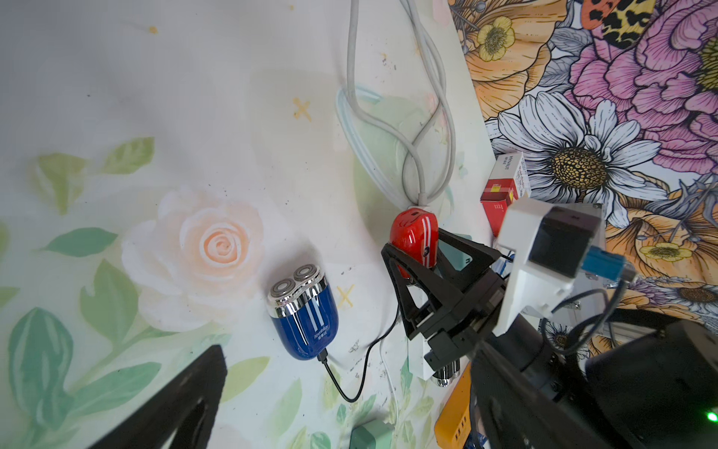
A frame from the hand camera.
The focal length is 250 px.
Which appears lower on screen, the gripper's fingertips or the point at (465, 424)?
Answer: In the photo, the point at (465, 424) appears lower than the gripper's fingertips.
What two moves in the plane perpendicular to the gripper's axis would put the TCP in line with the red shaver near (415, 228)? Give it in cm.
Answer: Move 6.2 cm right and 3.0 cm down.
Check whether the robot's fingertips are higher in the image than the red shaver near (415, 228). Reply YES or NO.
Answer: NO.
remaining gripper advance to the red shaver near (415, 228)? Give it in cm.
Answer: Around 14.9 cm to go.
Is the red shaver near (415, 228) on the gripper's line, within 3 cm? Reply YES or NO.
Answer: NO
